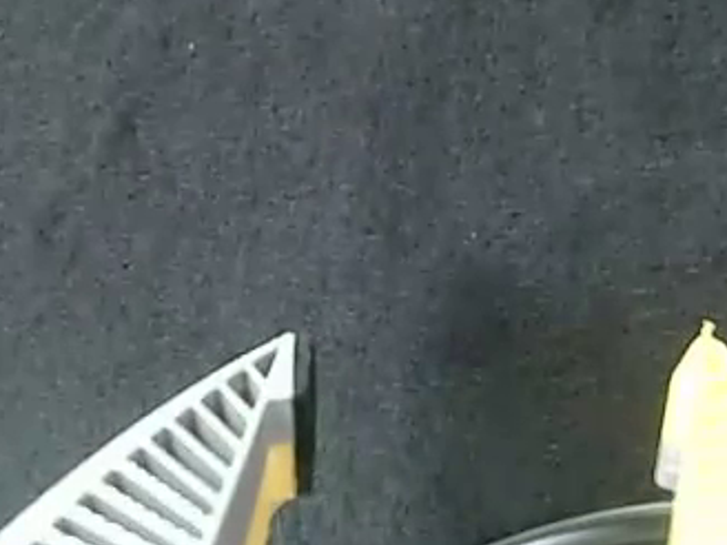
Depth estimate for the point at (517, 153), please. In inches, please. 5.5 inches
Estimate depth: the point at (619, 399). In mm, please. 138 millimetres
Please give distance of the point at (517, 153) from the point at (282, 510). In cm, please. 6.3 centimetres
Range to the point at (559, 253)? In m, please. 0.139 metres
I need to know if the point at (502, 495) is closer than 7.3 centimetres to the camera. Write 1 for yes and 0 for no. 0
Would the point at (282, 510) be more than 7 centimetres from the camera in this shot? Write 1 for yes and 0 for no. 1
